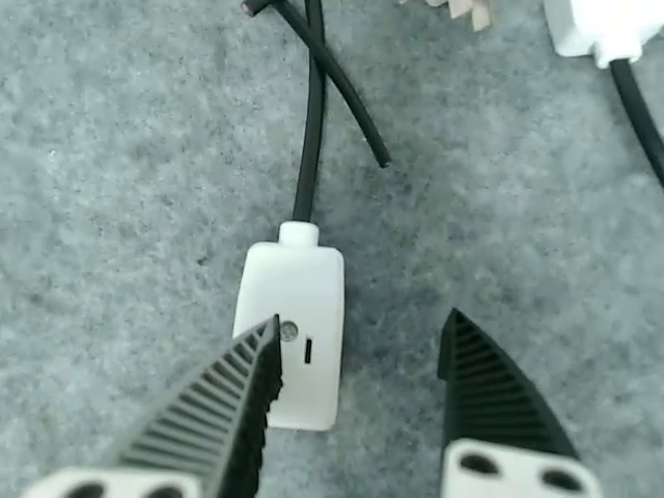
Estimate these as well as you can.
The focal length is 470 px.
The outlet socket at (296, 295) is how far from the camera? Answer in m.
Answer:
around 0.121 meters
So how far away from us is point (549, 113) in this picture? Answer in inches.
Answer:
around 5.2 inches
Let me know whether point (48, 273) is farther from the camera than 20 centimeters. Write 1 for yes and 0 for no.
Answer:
0
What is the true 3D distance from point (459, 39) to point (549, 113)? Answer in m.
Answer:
around 0.032 meters
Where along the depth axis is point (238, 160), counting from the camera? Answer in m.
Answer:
around 0.134 meters
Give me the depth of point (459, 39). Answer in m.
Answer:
around 0.130 meters
